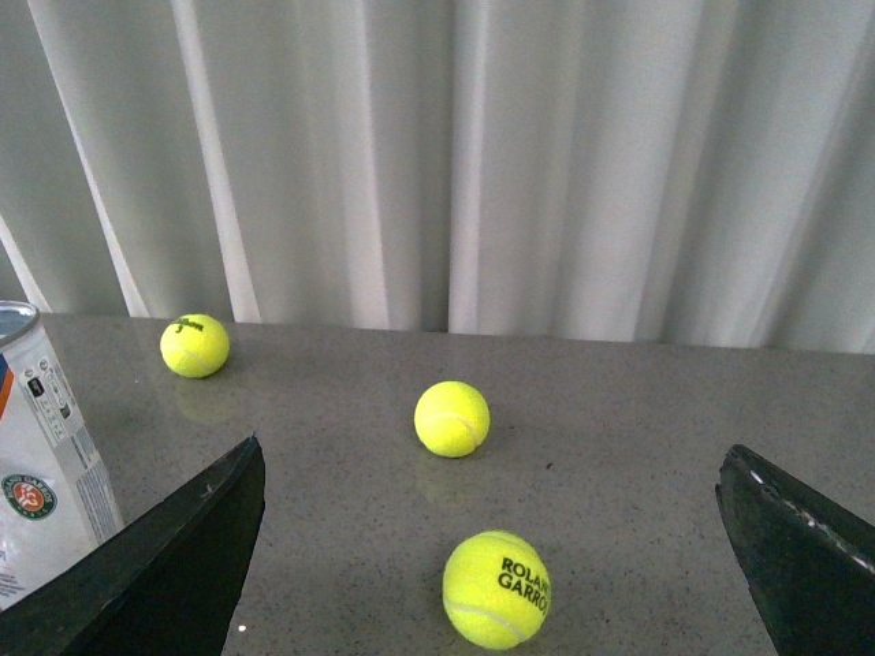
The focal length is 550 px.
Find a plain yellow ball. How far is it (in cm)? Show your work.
Position in the image: (196, 345)
Edge pixels: (194, 315), (194, 377)
Apparent span = 377 - 315 = 62 px
Real span ≈ 6.7 cm
Depth = focal length · real span / apparent span = 550 · 6.7 / 62 = 59.4 cm
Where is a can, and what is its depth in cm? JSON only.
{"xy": [59, 511], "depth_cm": 28.8}
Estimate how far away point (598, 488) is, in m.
0.46
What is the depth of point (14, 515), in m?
0.28
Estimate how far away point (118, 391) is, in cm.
58.1
